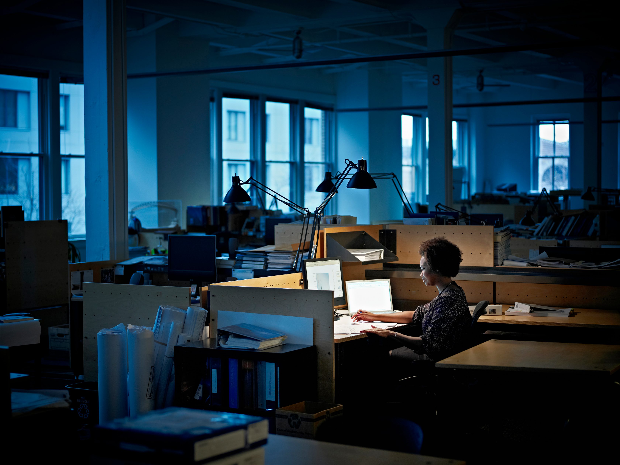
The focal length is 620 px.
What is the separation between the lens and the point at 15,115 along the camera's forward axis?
9.18 m

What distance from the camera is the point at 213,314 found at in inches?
140

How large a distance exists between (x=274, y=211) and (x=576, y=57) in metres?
6.87

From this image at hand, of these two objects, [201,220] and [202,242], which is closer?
[202,242]

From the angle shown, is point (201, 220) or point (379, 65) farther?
point (379, 65)

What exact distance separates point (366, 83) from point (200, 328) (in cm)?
1080

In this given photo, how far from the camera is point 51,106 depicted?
30.9 ft

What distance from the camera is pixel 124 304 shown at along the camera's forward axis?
384 cm

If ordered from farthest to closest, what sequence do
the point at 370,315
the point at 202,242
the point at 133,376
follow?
the point at 202,242, the point at 370,315, the point at 133,376

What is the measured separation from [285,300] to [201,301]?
718mm

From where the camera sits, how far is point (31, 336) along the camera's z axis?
2635mm

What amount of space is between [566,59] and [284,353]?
481 inches

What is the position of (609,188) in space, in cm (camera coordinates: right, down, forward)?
(746, -109, 1540)

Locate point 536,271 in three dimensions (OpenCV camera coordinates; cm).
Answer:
(165, 28, 452)

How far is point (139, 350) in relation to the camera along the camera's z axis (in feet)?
10.6

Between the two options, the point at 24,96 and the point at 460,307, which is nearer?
the point at 460,307

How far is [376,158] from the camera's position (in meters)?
13.7

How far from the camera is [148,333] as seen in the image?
326 centimetres

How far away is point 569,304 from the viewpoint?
461 cm

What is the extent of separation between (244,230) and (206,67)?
261cm

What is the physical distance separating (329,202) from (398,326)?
9605 mm

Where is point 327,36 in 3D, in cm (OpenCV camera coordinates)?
(32, -355, 1119)

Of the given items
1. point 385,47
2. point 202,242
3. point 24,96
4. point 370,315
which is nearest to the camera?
point 370,315
